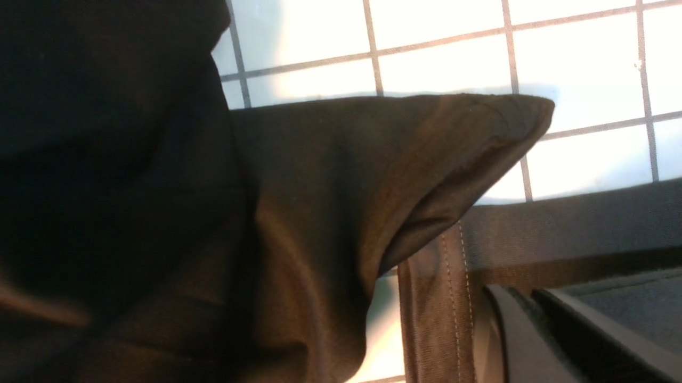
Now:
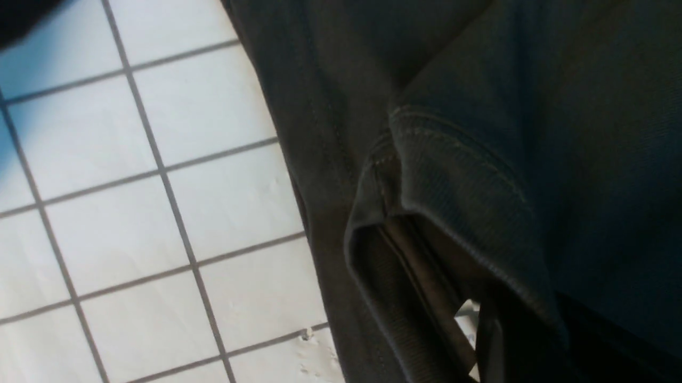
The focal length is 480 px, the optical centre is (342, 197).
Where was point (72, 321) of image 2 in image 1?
out of view
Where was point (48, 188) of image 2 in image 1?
out of view
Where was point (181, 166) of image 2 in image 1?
out of view
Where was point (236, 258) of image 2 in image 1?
out of view
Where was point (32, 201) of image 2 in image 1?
out of view
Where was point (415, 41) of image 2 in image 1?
out of view
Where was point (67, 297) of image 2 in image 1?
out of view
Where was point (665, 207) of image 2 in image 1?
out of view
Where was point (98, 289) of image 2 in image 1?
out of view
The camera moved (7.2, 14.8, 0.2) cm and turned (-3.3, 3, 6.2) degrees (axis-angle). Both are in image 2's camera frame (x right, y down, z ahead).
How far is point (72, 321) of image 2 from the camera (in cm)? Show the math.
Match in image 1: out of view, so can't triangulate
Estimated depth ≈ 18.9 cm
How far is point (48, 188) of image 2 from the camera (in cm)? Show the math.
Match in image 1: out of view, so can't triangulate
Estimated depth ≈ 18.2 cm
